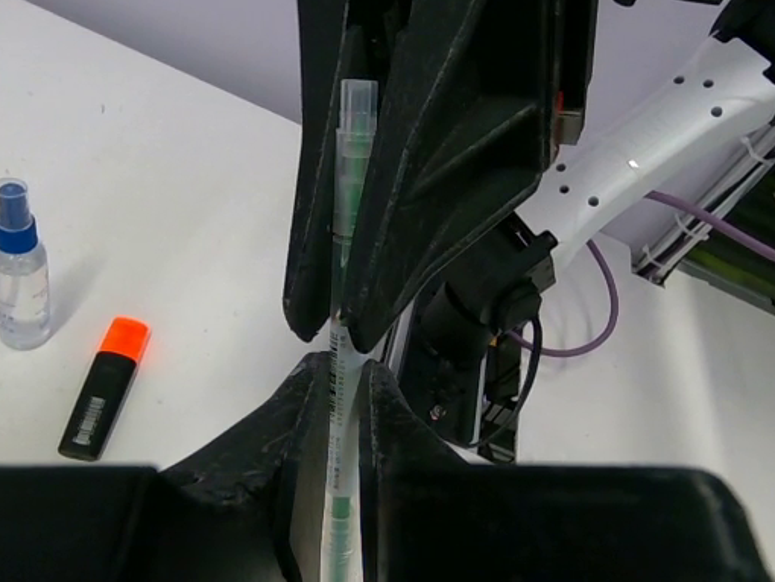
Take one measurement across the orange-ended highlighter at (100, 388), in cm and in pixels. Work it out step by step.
Physical size ≈ 2.6 cm
Edges: (86, 382), (123, 398)
Size in pixels = √((123 - 86)² + (398 - 382)²) = 40 px
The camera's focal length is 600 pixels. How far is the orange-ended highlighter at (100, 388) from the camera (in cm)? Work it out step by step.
Depth = focal length · physical size / size in pixels = 600 · 2.6 / 40 = 39.0 cm
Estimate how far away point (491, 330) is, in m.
0.471
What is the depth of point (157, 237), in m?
0.506
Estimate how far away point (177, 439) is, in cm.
39.8
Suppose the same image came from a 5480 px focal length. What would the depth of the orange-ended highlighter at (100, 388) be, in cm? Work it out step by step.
Depth = focal length · physical size / size in pixels = 5480 · 2.6 / 40 = 356.2 cm
